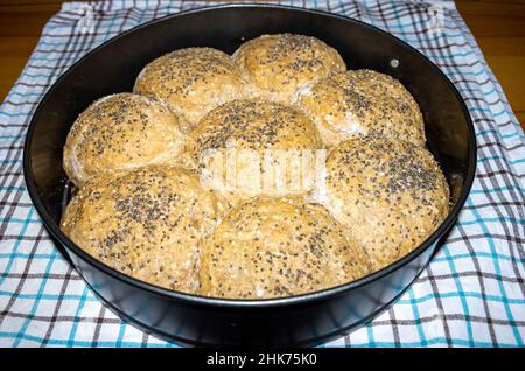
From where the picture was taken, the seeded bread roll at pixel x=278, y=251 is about 15.1 inches away.
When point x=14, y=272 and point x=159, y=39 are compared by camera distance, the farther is point x=159, y=39.
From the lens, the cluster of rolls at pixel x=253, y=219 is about 15.6 inches away.
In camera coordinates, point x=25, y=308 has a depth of 17.0 inches.
